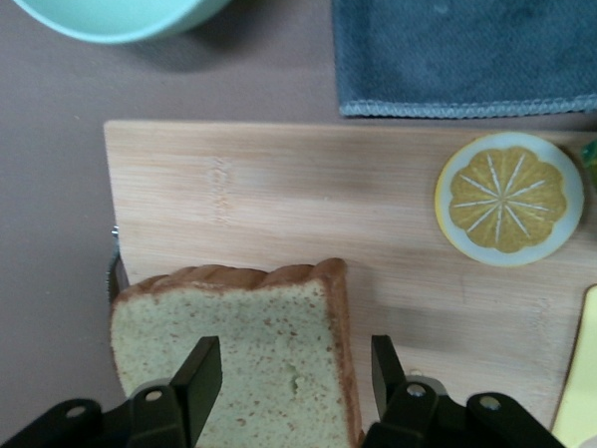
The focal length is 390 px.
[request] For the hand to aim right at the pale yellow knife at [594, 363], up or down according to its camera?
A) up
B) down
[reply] B)
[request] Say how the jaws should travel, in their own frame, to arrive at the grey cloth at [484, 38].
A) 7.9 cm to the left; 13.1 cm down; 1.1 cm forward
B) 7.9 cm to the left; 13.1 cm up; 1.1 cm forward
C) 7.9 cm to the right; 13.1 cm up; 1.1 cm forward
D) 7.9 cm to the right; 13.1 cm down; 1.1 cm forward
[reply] C)
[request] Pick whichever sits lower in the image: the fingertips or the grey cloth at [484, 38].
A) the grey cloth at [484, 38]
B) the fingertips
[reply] B)
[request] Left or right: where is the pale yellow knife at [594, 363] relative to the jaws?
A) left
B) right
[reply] B)
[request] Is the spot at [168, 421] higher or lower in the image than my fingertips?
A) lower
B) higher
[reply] A)
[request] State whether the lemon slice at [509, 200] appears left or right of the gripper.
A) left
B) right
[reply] B)
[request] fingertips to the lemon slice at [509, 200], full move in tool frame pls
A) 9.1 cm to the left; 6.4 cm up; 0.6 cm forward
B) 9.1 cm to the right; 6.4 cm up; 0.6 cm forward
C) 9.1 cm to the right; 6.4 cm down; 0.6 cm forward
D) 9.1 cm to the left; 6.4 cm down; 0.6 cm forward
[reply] B)
